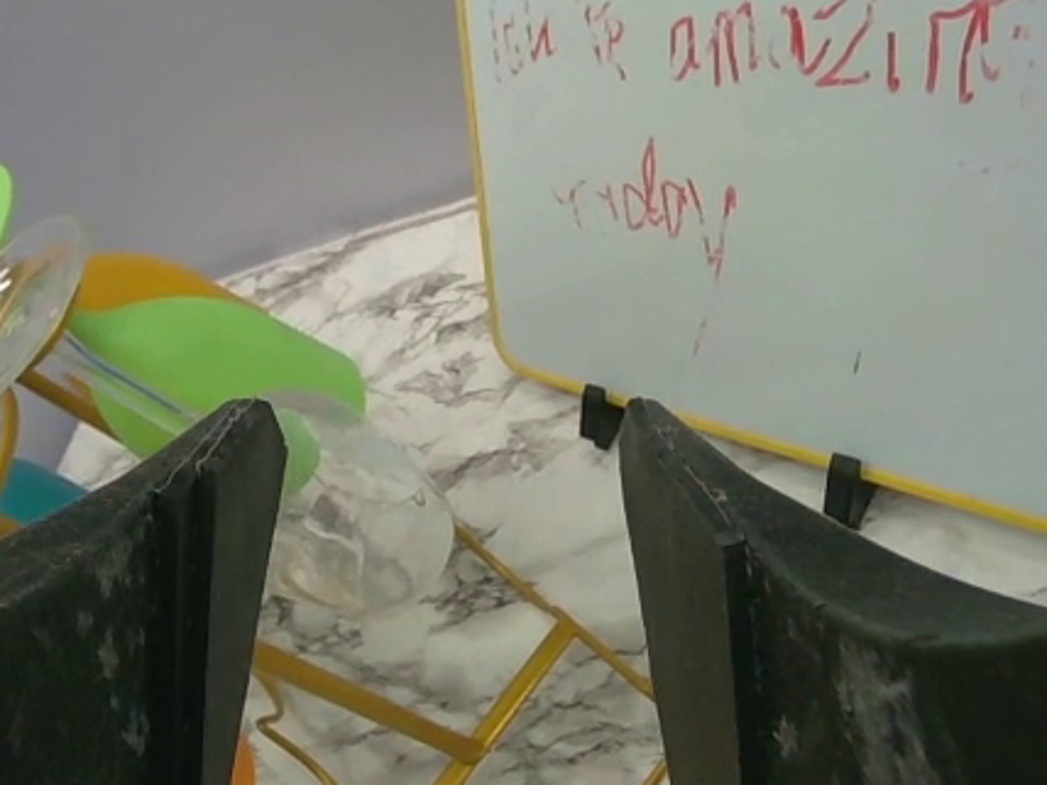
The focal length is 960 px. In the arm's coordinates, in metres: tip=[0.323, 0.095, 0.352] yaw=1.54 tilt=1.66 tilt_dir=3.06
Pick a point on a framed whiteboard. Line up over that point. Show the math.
Framed whiteboard: at (808, 91)
Spot straight below the gripper: below the image
Offset right in the image ≈ 0.070 m
Offset up in the image ≈ 0.263 m
Image right, in the arm's axes = (cos(yaw), sin(yaw)) = (cos(1.54), sin(1.54)) = (0.031, 1.000)
Image up, in the arm's axes = (-sin(yaw), cos(yaw)) = (-1.000, 0.031)
Move = offset right × image right + offset up × image up = 0.070 × (0.031, 1.000) + 0.263 × (-1.000, 0.031) = (-0.261, 0.078) m
Target = tip + move = (0.323, 0.095) + (-0.261, 0.078) = (0.062, 0.173) m
Distance to move = √((-0.261)² + 0.078²) = 0.272 m
Lined up to begin with (within 0.02 m)? 0.272 ≥ 0.02, so no
